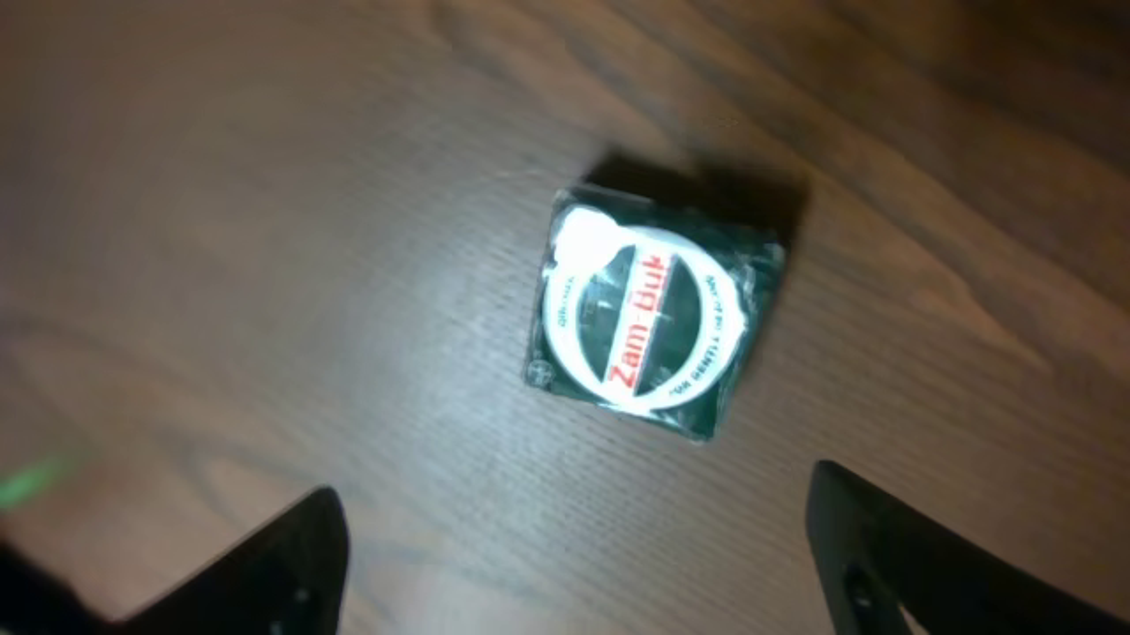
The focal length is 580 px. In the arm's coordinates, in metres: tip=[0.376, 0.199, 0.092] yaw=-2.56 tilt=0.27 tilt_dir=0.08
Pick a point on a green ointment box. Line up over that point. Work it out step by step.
Green ointment box: pixel (661, 279)
Spot straight below the gripper: (623, 362)
Offset right in the picture ~ 0.009 m
Offset up in the picture ~ 0.025 m
Picture right, in the arm's axes = (cos(yaw), sin(yaw)) = (cos(-2.56), sin(-2.56)) = (-0.836, -0.549)
Picture up, in the arm's axes = (-sin(yaw), cos(yaw)) = (0.549, -0.836)
Move = offset right * picture right + offset up * picture up = 0.009 * (-0.836, -0.549) + 0.025 * (0.549, -0.836) = (0.006, -0.026) m
Goal = tip + move = (0.376, 0.199) + (0.006, -0.026) = (0.382, 0.173) m
Length of the move = sqrt(0.006**2 + (-0.026)**2) = 0.027 m
Lined up before moving (within 0.02 m)? 0.027 >= 0.02, so no
